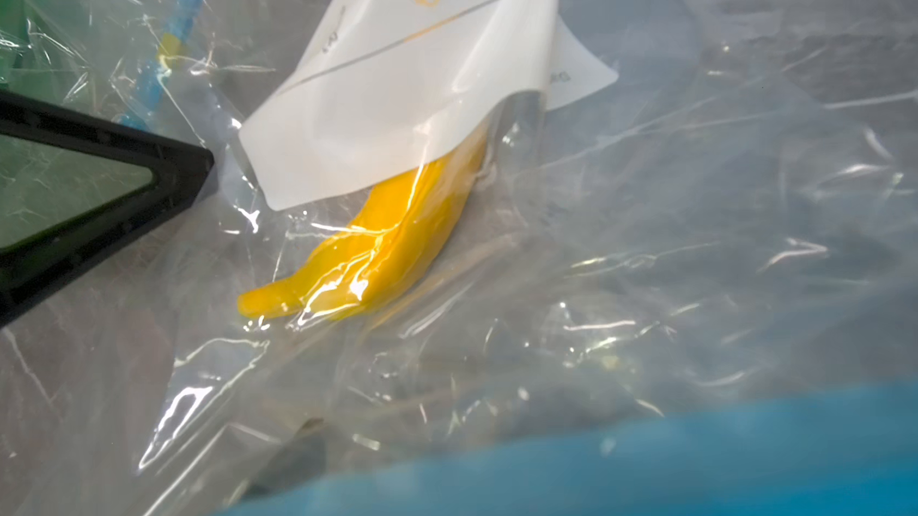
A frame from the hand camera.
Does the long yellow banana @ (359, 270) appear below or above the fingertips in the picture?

In the picture, the long yellow banana @ (359, 270) is above the fingertips.

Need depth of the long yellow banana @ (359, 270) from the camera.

Looks like 11.9 centimeters.

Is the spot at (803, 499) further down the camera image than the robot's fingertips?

Yes.

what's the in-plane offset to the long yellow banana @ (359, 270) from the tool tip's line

Move 3.0 centimeters left and 2.4 centimeters up.

